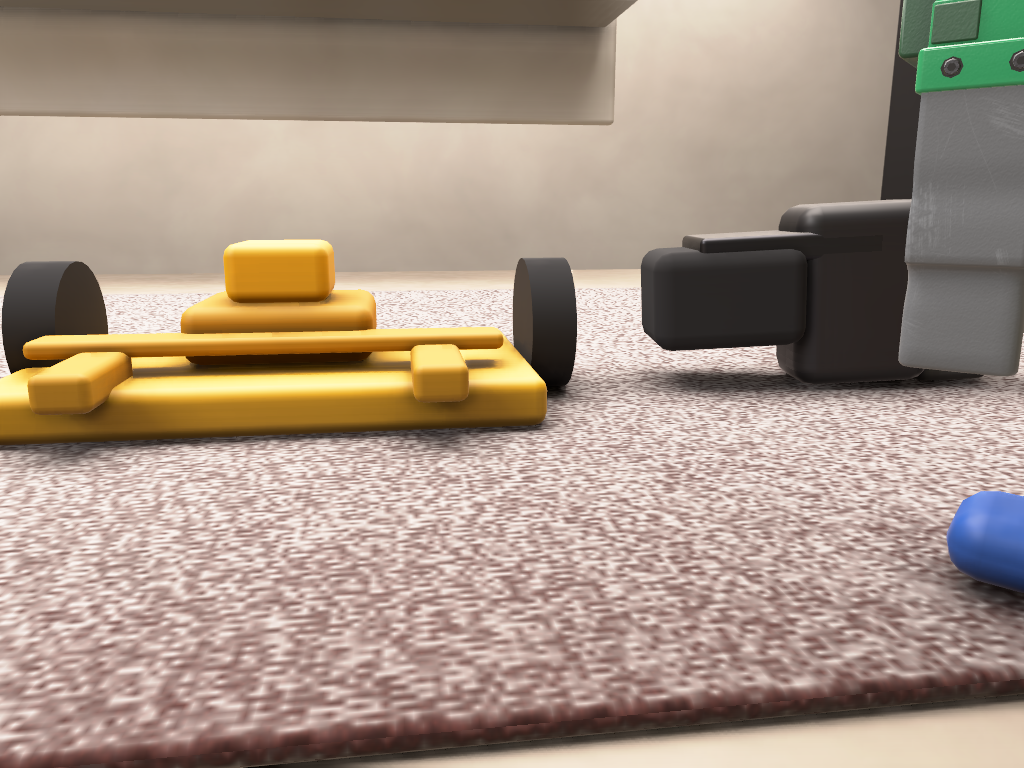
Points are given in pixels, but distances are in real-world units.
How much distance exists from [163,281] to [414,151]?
1068 millimetres

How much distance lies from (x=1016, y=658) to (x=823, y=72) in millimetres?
2514

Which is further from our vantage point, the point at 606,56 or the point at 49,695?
the point at 606,56

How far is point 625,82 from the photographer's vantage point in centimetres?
230.7

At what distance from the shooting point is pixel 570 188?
234.9 cm

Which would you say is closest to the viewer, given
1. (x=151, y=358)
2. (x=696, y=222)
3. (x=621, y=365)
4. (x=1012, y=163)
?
(x=1012, y=163)

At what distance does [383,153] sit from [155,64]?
0.887 meters

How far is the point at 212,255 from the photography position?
2.245 metres

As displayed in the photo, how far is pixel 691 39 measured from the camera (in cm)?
230.7

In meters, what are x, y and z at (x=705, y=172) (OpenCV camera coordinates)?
(0.579, -0.633, 2.397)

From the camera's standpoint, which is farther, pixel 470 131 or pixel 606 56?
pixel 470 131

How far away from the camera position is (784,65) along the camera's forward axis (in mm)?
2362

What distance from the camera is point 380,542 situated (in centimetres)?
29.1

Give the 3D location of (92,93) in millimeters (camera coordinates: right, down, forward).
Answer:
(-736, -510, 1406)

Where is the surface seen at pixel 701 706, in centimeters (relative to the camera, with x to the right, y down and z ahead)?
(4.7, 8.0, 19.9)

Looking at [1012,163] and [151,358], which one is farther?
[151,358]

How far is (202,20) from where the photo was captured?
140.6 cm

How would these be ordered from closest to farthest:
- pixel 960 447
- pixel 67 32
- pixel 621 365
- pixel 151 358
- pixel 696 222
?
pixel 960 447 < pixel 151 358 < pixel 621 365 < pixel 67 32 < pixel 696 222

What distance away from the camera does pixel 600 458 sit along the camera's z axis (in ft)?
1.275

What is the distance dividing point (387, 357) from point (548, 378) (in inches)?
4.12

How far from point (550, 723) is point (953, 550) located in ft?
0.482

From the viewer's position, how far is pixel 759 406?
1.607 feet

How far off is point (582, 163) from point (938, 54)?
7.247ft
